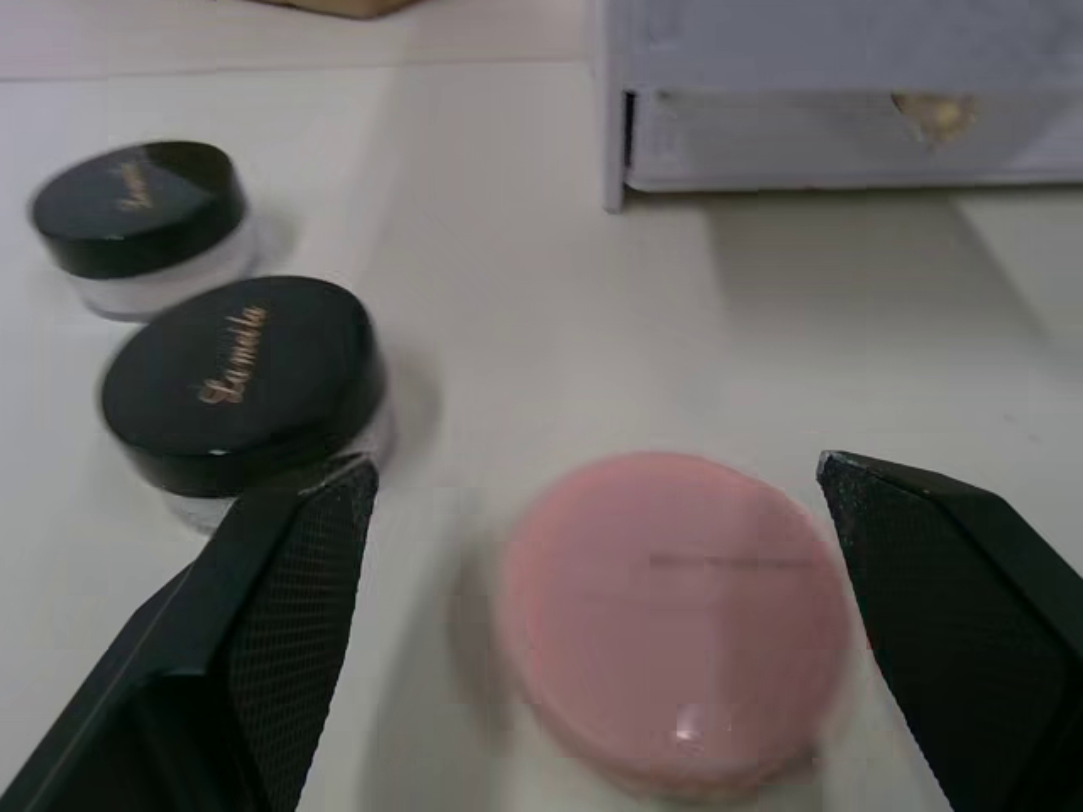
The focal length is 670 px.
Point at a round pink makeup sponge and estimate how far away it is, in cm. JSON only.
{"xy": [674, 626], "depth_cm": 9.9}
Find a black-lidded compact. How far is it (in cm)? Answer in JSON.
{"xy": [254, 381], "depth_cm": 12.1}
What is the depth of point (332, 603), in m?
0.08
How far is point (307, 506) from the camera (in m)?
0.07
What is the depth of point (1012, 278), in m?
0.17
